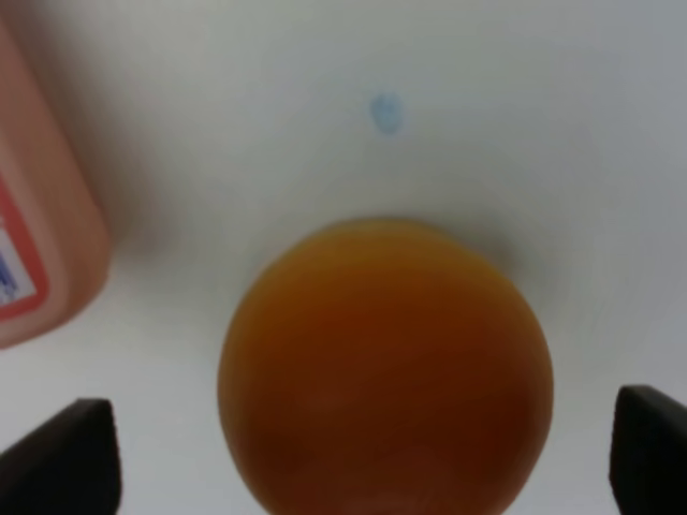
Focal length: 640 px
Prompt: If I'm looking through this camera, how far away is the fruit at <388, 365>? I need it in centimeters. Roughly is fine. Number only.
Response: 12

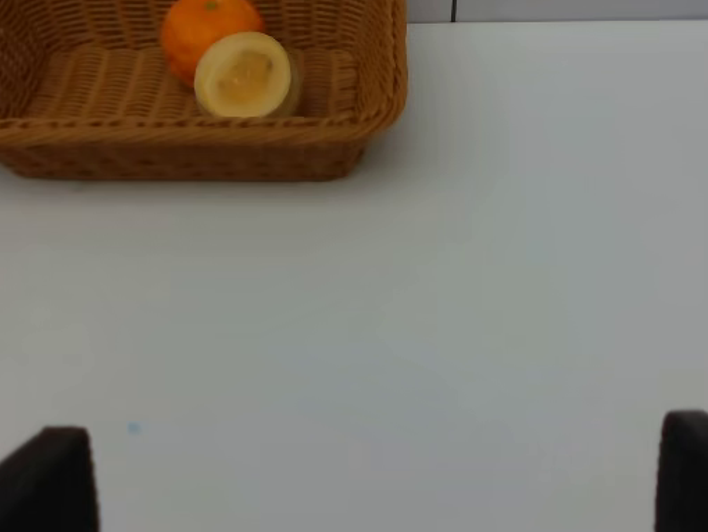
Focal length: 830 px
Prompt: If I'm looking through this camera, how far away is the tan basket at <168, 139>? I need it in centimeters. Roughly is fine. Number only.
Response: 47

